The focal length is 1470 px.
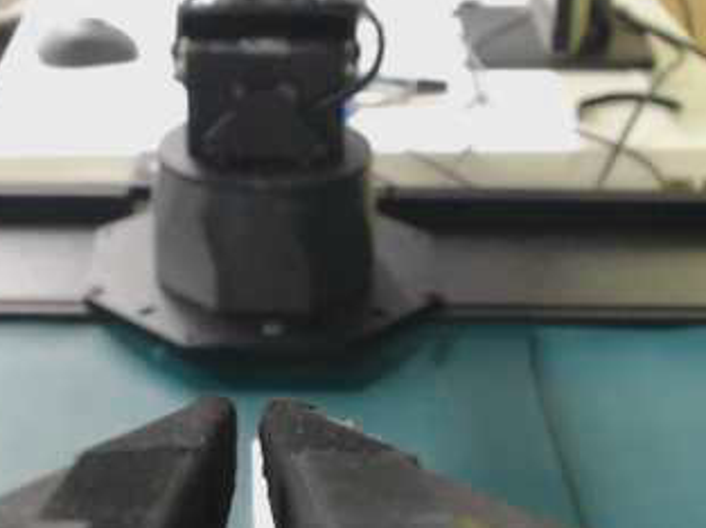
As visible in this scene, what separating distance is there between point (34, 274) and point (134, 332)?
0.373ft

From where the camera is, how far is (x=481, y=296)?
0.836 m

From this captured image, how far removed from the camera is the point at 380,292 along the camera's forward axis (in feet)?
2.538

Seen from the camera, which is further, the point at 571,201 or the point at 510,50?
the point at 510,50

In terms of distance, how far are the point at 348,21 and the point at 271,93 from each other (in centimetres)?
4.6

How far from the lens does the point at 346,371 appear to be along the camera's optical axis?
750mm

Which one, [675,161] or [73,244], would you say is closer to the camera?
[73,244]

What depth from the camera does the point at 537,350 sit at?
781 millimetres

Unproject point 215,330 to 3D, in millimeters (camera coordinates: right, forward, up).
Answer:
(-68, 729, -33)

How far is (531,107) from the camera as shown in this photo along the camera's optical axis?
3.723 feet

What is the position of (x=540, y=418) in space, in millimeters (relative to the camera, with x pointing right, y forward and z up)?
(91, 718, -76)

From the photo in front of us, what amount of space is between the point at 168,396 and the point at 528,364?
0.188 metres

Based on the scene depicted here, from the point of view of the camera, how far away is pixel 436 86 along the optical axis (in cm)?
116.7

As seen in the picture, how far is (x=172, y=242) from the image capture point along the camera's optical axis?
725 mm

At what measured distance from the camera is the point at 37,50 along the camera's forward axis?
1222mm

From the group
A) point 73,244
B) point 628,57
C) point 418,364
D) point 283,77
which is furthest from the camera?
point 628,57

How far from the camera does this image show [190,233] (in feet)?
2.332

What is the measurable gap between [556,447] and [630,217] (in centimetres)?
27.0

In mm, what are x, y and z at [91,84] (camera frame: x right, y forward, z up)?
(-208, 1175, 143)

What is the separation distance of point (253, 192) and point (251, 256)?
0.035m

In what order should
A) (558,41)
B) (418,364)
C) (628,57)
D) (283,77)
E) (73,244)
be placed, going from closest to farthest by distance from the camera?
(283,77), (418,364), (73,244), (558,41), (628,57)

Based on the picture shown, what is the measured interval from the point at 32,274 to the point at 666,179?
0.475 meters

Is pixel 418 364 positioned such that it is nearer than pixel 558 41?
Yes
